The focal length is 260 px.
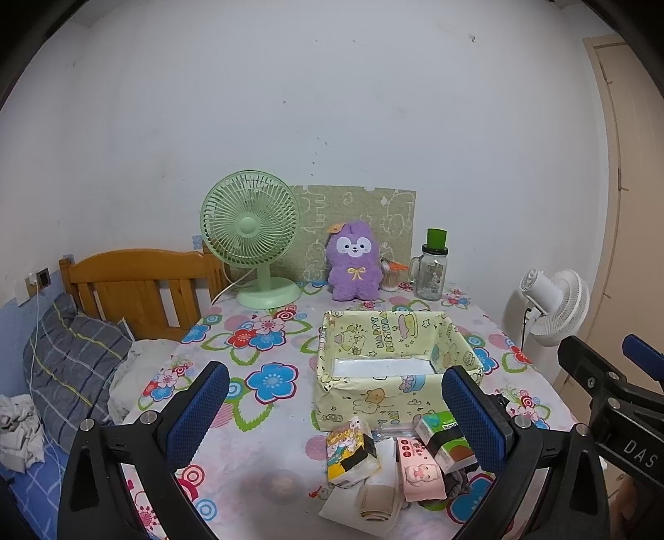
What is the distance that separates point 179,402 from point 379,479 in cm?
20.4

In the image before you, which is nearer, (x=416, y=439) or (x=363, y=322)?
(x=416, y=439)

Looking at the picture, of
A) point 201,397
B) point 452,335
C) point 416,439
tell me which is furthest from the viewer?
point 452,335

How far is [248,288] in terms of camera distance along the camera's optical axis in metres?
0.650

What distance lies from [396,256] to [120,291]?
1.002m

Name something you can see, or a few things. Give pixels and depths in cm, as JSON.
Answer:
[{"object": "floral table", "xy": [265, 344], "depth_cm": 46.0}, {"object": "yellow box", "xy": [398, 366], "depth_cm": 39.1}]

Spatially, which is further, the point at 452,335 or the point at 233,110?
the point at 233,110

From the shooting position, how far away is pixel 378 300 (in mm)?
644

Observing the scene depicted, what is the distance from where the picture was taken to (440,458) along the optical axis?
0.193 m

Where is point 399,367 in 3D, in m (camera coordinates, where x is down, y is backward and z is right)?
(0.124, -0.389, 0.105)

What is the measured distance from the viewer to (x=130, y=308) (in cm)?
74.6

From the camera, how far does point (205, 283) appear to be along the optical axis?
753mm

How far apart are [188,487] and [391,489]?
219 mm

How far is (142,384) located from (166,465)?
21.75 inches

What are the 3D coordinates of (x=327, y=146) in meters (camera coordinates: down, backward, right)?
(-0.393, -0.621, -0.019)

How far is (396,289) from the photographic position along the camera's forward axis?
2.304ft

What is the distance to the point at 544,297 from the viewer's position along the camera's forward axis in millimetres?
617

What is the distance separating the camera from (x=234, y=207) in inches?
18.32
